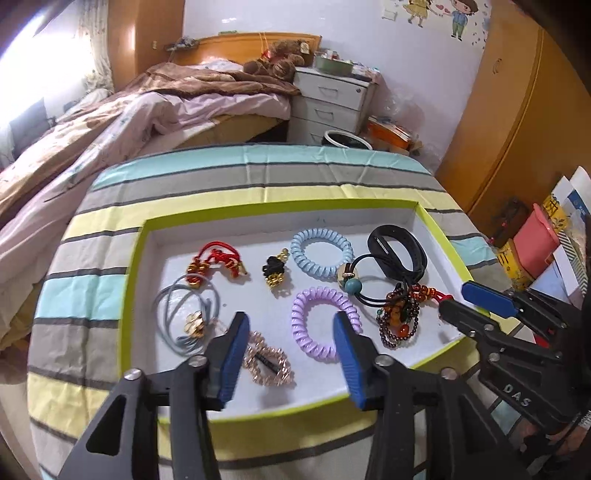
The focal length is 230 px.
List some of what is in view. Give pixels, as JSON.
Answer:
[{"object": "rose-gold chain bracelet", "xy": [267, 363]}, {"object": "purple coil band", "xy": [323, 324]}]

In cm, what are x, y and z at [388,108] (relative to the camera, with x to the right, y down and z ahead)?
(62.2, -97.6, 114.5)

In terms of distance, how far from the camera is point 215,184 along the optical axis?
0.807ft

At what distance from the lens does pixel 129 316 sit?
11.6 cm

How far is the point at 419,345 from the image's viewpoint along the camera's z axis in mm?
153

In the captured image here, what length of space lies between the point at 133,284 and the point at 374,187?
0.968 ft

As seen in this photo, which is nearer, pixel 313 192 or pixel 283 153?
pixel 313 192

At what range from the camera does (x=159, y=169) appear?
0.256 m

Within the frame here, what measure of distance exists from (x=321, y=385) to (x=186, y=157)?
320 mm

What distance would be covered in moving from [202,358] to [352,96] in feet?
4.006

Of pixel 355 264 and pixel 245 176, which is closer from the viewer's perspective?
pixel 355 264

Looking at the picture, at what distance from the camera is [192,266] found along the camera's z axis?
166mm

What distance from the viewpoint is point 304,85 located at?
92.8 cm

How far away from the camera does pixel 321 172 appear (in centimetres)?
28.7

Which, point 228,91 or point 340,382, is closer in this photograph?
point 340,382

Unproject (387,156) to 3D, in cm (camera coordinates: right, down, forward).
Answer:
(17.0, -18.5, 35.4)

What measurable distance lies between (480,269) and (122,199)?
1.488ft

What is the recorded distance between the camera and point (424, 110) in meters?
1.075
